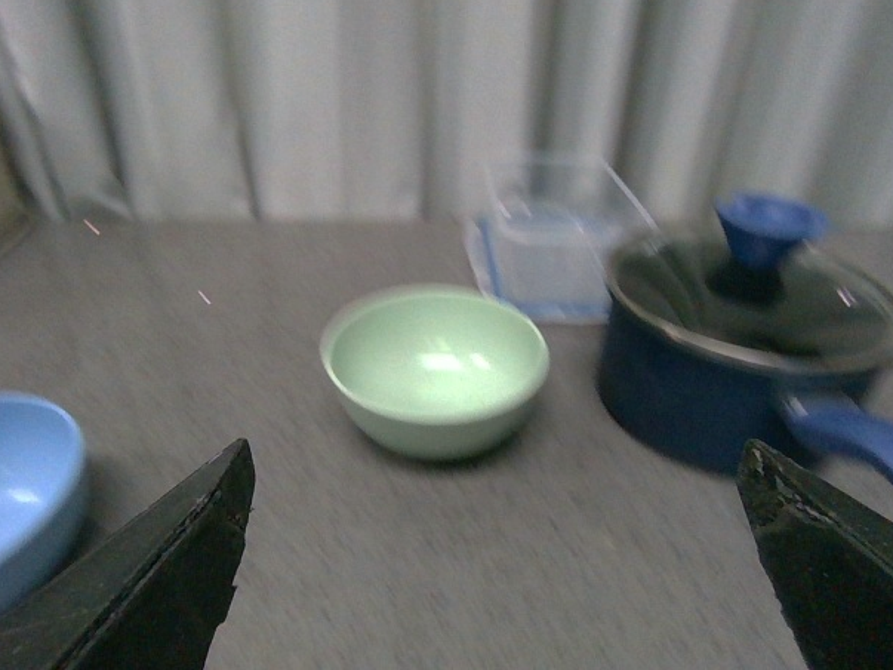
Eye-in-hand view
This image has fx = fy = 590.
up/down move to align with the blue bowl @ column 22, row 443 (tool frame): down: 170 mm
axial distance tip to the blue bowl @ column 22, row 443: 190 mm
